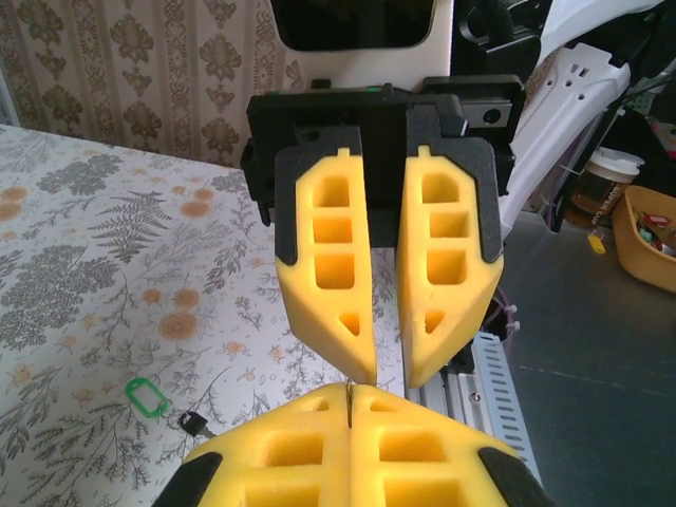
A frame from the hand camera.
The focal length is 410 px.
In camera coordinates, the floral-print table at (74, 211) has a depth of 0.558 m.
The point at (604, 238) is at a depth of 0.751 m.
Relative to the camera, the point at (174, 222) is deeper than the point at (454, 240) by 0.468 m.
